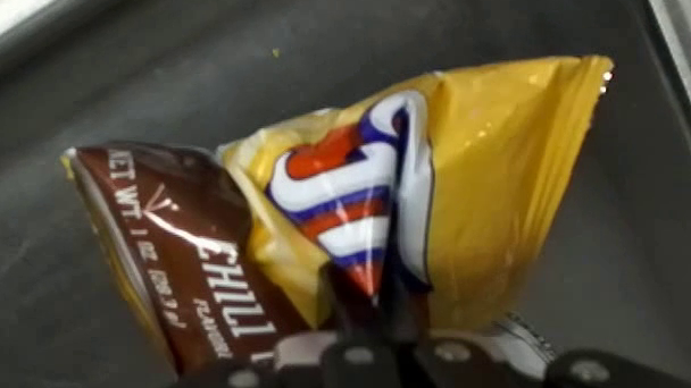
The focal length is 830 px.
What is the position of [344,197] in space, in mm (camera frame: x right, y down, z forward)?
(0, 1, 154)

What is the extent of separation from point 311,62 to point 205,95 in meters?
0.052

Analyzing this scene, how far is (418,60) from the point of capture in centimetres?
39.4

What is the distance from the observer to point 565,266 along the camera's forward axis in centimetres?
43.3

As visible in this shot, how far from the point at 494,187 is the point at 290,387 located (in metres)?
0.053

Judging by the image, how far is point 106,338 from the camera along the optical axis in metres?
0.421

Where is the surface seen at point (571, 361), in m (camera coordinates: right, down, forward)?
(0.033, 0.025, 0.130)

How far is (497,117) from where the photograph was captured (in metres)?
0.151

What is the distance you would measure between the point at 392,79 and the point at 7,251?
207 mm

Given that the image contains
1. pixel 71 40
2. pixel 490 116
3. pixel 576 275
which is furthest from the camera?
pixel 576 275

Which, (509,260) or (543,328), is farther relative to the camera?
(543,328)

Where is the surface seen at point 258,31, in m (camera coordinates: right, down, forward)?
(-0.040, -0.074, 0.382)

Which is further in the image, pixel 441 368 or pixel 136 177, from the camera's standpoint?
pixel 136 177

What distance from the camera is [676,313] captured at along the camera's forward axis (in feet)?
1.384

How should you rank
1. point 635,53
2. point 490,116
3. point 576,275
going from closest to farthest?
1. point 490,116
2. point 635,53
3. point 576,275

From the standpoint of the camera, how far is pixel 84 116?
0.384 meters

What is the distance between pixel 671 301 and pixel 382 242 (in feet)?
1.011

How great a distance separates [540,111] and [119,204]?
81 mm

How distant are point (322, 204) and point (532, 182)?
0.037 metres

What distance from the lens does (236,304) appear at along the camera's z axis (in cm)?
16.1

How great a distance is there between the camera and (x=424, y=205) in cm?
15.1

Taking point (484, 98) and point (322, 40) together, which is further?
point (322, 40)

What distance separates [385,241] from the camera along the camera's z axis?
0.500ft
